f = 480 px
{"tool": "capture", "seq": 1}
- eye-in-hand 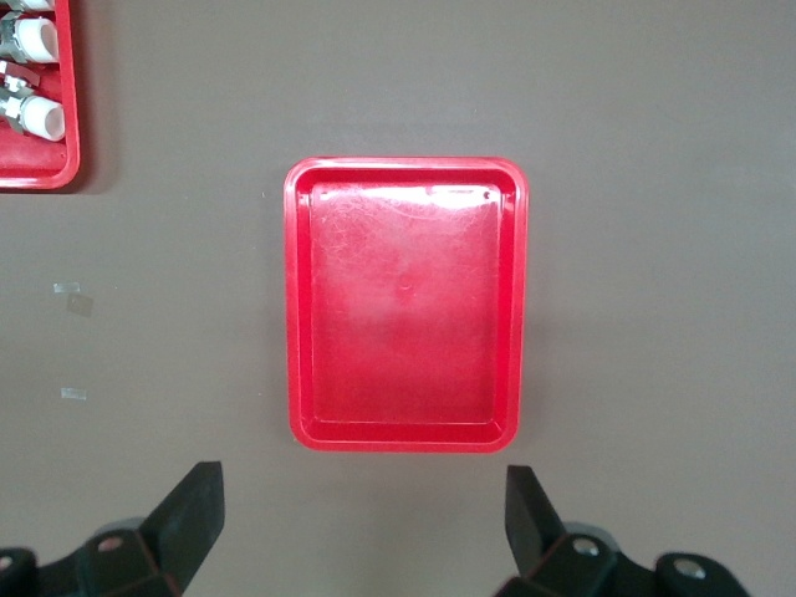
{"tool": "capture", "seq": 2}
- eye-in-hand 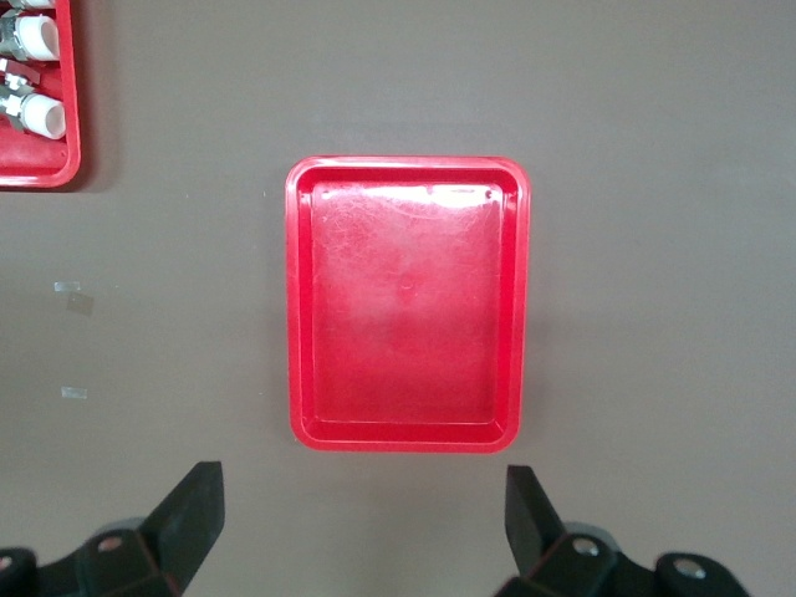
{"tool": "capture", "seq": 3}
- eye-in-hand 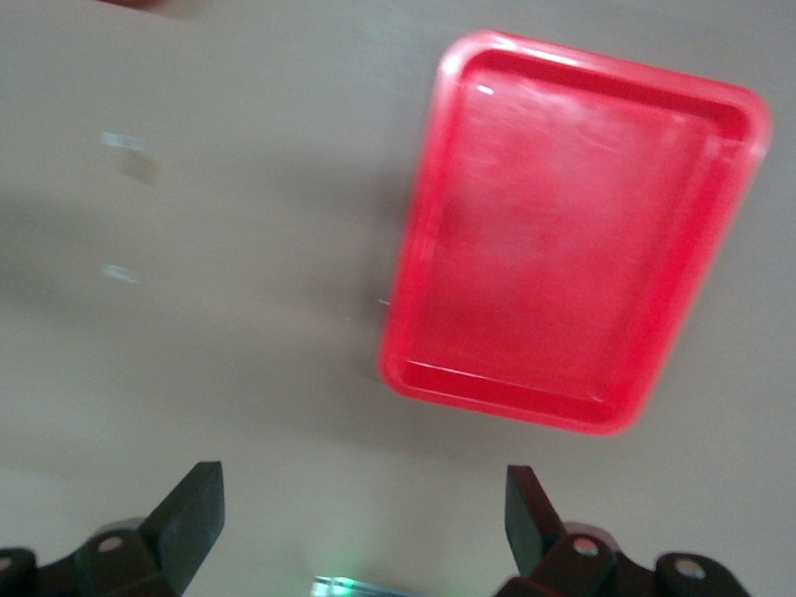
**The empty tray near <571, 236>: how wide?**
In reality, the empty tray near <571, 236> is 10.5 inches wide.

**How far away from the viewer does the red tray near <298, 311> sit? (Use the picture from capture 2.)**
From where the picture was taken, the red tray near <298, 311> is about 21.1 inches away.

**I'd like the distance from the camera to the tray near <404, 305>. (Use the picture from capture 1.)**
The camera is separated from the tray near <404, 305> by 22.2 inches.

